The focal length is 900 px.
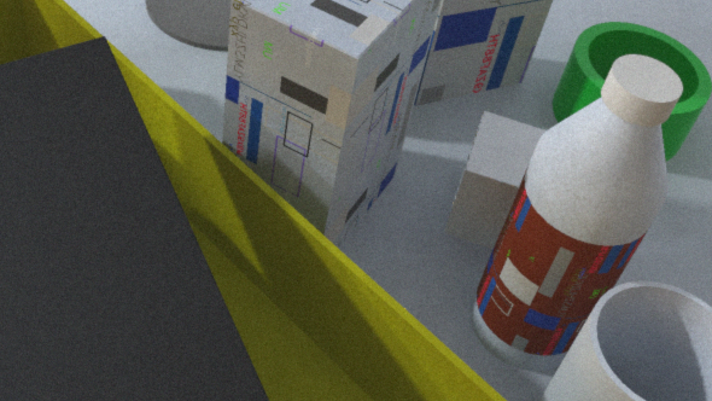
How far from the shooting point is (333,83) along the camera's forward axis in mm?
391

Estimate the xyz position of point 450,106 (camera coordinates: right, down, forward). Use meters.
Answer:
(0.064, -0.063, 0.603)

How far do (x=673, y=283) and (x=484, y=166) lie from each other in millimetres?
141

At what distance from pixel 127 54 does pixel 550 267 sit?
1.057 feet

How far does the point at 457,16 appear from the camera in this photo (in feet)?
1.804

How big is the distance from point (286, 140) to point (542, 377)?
0.598 ft

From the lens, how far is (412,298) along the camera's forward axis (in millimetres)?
489

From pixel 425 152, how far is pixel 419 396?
202mm

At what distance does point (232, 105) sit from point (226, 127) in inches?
0.63

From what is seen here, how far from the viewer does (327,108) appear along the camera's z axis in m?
0.402

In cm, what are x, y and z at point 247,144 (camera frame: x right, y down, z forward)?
(-5.3, -2.8, 44.4)

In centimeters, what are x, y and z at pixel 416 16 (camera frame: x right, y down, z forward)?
(2.9, -8.8, 42.6)

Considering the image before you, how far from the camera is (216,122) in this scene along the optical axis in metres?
0.558

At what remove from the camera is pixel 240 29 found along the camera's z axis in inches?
15.68

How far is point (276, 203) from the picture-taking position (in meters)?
0.420

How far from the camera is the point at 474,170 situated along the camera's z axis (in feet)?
1.595

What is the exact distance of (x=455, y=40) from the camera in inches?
22.27
